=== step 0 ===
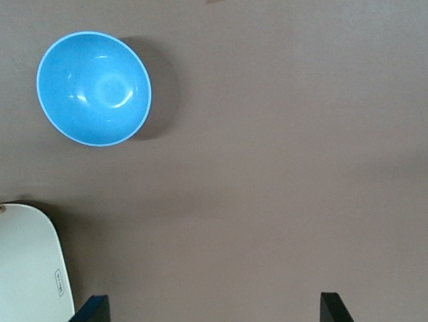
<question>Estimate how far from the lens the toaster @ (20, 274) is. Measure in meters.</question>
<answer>0.443</answer>
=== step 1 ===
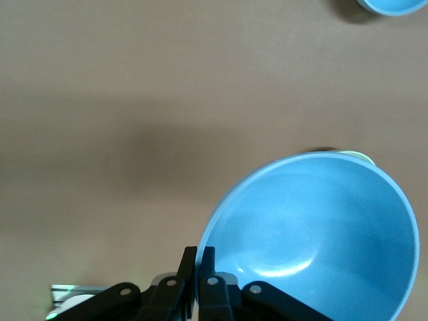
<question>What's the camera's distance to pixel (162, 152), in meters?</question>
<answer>0.470</answer>
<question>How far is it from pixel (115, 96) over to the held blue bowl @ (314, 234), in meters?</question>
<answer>0.380</answer>
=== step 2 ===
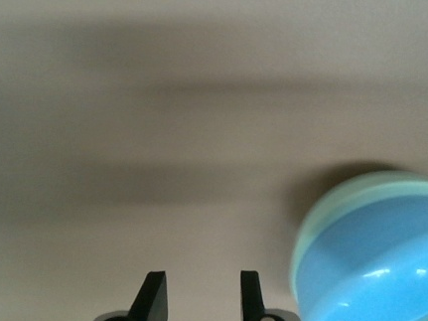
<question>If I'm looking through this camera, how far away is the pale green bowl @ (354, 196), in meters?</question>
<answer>0.241</answer>
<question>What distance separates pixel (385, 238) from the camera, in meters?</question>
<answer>0.208</answer>
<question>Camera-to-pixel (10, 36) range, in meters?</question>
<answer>0.244</answer>
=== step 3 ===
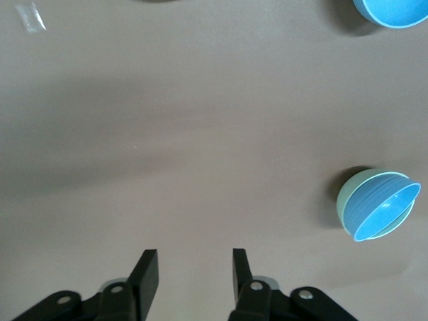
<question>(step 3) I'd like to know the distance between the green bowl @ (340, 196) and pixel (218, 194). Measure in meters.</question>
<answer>0.211</answer>
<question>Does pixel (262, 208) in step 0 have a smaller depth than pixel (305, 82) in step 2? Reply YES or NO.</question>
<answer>NO</answer>
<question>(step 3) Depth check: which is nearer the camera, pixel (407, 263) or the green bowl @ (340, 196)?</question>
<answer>green bowl @ (340, 196)</answer>
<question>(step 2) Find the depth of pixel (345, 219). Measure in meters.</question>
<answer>0.230</answer>
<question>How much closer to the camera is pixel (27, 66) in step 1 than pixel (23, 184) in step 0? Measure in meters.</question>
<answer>0.119</answer>
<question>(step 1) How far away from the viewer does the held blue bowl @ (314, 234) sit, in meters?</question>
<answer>0.176</answer>
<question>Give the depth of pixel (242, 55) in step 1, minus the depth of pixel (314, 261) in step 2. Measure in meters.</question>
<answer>0.180</answer>
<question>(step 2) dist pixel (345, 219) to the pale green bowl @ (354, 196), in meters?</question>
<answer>0.020</answer>
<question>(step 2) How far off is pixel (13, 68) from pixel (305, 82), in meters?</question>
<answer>0.191</answer>
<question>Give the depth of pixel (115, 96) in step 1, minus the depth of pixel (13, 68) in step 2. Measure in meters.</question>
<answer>0.176</answer>
